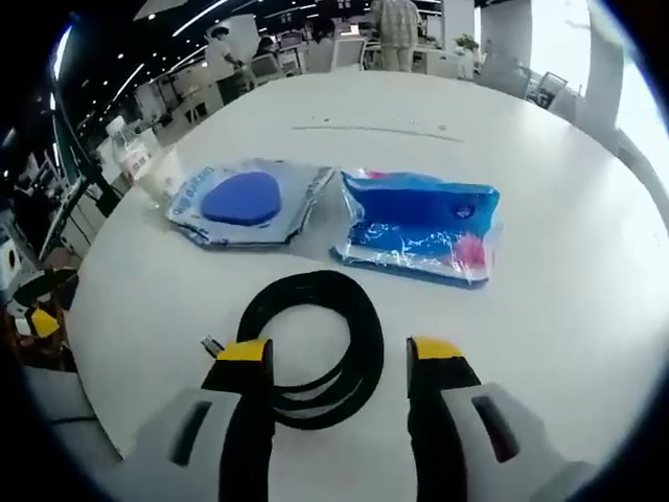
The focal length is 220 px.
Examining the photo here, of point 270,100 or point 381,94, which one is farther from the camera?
point 270,100

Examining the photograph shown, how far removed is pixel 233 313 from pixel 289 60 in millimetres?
3740

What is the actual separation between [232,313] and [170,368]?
0.085 meters

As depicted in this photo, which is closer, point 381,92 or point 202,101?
point 381,92

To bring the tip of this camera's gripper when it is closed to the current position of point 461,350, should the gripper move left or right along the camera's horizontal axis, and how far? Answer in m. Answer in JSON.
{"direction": "right", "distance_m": 0.071}

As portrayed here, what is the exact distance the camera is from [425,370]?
7.4 centimetres

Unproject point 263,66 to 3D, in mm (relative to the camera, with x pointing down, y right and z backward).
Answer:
(-2162, -884, -1863)

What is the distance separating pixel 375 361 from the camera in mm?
119

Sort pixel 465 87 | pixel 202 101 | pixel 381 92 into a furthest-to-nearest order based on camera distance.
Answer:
1. pixel 202 101
2. pixel 465 87
3. pixel 381 92

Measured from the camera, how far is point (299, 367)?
0.423ft

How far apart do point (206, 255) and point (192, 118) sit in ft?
17.284

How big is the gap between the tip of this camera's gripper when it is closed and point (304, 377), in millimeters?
44

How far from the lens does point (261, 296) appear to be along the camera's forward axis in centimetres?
15.6

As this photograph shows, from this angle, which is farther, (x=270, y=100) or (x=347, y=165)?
(x=270, y=100)

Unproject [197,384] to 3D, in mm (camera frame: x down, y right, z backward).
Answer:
(107, -111, -122)

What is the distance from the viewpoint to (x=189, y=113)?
133.14 inches

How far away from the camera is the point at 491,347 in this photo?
11.5 centimetres

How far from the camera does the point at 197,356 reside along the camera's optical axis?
0.447ft

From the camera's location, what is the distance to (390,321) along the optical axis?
5.53 inches

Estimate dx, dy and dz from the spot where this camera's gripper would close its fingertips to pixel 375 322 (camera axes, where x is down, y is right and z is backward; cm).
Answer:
(-0.8, 1.3, -0.6)

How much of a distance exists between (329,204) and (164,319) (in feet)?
0.670

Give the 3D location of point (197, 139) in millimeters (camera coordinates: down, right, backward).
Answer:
(-283, -369, -441)

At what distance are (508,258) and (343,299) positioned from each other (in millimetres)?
148

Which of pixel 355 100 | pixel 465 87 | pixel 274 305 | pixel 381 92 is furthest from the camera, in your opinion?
pixel 465 87

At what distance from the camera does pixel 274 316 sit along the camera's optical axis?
0.500ft

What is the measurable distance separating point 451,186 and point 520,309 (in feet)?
0.368

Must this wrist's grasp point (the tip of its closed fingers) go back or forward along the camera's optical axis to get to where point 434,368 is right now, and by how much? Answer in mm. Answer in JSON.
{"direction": "back", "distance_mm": 53}
